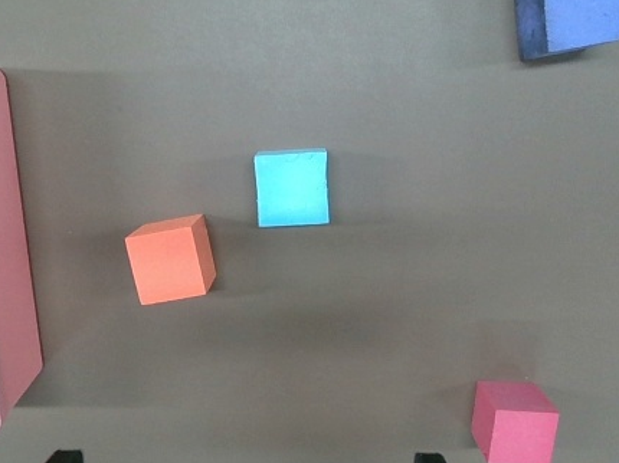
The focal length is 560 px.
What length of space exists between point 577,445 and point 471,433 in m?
0.112

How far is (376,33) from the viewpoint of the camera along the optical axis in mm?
491

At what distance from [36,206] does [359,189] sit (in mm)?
305

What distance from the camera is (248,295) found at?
540 mm

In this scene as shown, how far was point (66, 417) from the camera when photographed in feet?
1.858

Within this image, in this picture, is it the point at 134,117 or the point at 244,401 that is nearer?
the point at 134,117

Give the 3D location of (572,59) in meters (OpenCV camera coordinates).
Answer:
(0.228, -0.149, 0.498)

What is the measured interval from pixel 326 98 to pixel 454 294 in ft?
0.727

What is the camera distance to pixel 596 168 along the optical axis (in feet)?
1.700

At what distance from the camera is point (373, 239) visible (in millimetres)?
530

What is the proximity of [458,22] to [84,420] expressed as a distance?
53.1 cm

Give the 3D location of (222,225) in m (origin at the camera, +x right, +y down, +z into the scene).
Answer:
(-0.083, -0.006, 0.525)

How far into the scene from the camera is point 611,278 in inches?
21.27

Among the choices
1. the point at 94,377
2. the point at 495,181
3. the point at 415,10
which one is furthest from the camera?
the point at 94,377

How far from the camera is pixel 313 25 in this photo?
489 millimetres

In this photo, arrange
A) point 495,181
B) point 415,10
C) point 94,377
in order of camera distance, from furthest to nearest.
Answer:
point 94,377 > point 495,181 > point 415,10

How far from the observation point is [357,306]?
54.4cm

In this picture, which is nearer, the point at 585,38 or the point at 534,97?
the point at 585,38

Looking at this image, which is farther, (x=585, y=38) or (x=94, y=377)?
(x=94, y=377)

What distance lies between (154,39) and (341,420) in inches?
16.12

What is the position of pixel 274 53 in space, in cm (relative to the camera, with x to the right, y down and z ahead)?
(-3.1, -15.5, 49.4)

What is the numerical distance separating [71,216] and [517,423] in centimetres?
45.8

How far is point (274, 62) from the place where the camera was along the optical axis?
495mm
